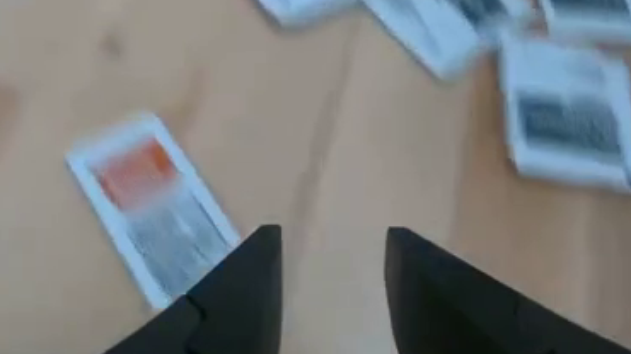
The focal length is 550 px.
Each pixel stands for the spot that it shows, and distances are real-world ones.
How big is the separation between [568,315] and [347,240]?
0.226ft

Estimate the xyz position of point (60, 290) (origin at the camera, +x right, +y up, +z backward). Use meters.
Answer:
(-0.069, -0.031, -0.147)

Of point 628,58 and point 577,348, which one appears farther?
point 628,58

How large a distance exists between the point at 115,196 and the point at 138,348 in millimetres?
107

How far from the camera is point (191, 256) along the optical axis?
0.156 m

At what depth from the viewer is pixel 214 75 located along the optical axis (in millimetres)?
182

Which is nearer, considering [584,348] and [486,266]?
[584,348]

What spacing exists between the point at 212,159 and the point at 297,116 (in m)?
0.032

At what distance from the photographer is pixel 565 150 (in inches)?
7.51

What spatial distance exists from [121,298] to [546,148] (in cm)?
14.3

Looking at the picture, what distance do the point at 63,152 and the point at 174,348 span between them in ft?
0.396

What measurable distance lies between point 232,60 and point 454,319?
0.437ft

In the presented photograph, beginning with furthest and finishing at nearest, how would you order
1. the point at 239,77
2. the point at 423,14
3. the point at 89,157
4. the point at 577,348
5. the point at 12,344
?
1. the point at 423,14
2. the point at 239,77
3. the point at 89,157
4. the point at 12,344
5. the point at 577,348

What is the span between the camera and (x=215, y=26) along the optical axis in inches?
7.47

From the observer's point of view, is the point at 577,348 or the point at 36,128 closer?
the point at 577,348

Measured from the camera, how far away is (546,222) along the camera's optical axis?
180 mm

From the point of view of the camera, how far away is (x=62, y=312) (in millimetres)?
145

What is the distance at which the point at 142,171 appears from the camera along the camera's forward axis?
6.46 inches

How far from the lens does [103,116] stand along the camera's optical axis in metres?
0.169

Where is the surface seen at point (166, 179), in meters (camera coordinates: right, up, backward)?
(-0.045, -0.001, -0.164)

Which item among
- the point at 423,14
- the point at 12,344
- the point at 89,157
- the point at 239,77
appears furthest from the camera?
the point at 423,14

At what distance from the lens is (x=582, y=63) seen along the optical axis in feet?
0.684

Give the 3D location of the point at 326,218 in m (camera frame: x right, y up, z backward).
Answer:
(0.003, -0.012, -0.168)
